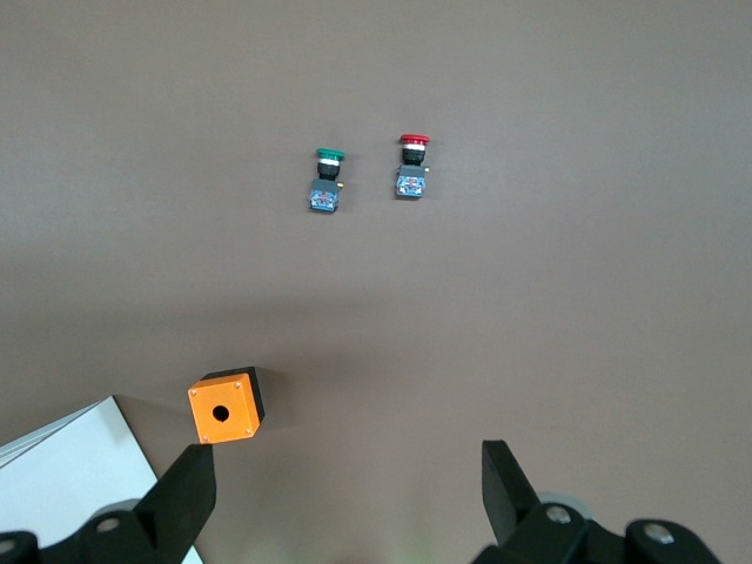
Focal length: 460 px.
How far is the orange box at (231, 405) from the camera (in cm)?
58.2
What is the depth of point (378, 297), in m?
0.63
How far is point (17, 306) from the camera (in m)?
0.64
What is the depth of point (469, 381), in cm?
64.5
